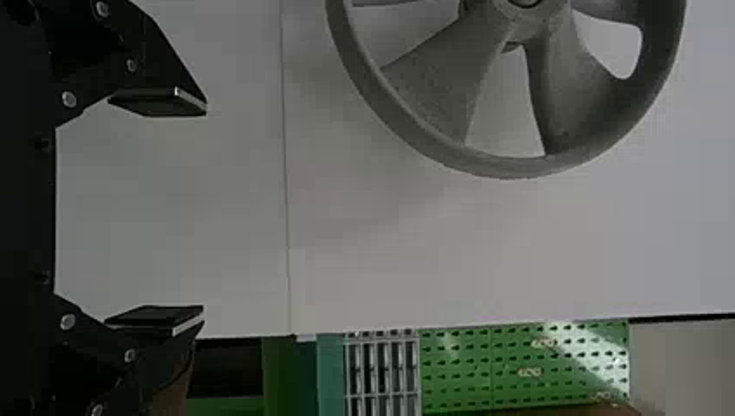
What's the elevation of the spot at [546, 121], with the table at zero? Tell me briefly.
It's 7.6 centimetres up.
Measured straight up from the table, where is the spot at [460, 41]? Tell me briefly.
It's 10.4 centimetres up.
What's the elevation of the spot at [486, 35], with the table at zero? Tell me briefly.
Its height is 10.9 centimetres.
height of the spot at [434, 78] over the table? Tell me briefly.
Its height is 9.8 centimetres.
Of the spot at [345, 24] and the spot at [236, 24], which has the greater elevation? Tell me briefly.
It's the spot at [345, 24].
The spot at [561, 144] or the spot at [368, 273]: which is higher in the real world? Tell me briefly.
It's the spot at [561, 144].
